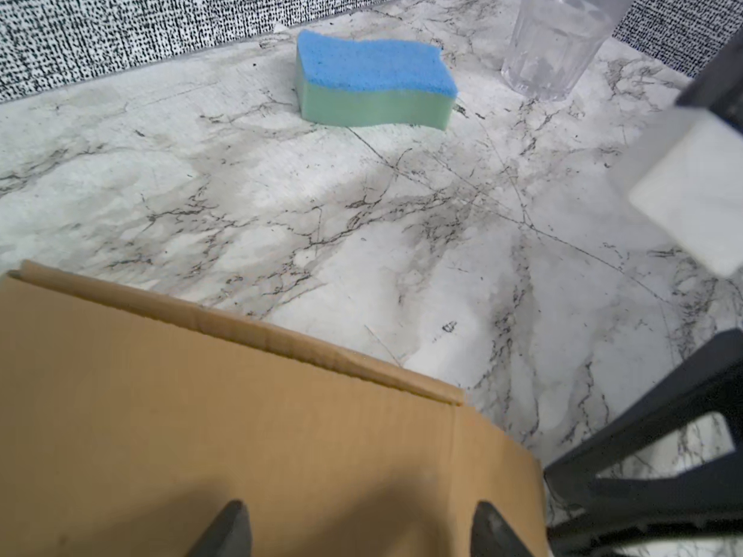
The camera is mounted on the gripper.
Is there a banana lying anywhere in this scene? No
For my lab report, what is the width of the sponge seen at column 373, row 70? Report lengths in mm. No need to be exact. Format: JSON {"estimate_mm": 64}
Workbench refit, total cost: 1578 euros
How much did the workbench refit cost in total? 1578 euros
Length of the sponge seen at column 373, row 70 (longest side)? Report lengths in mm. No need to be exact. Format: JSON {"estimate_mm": 113}
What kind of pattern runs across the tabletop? Grey marble-like veins
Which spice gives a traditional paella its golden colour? Saffron
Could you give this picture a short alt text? Cardboard and a sponge on a marbled surface
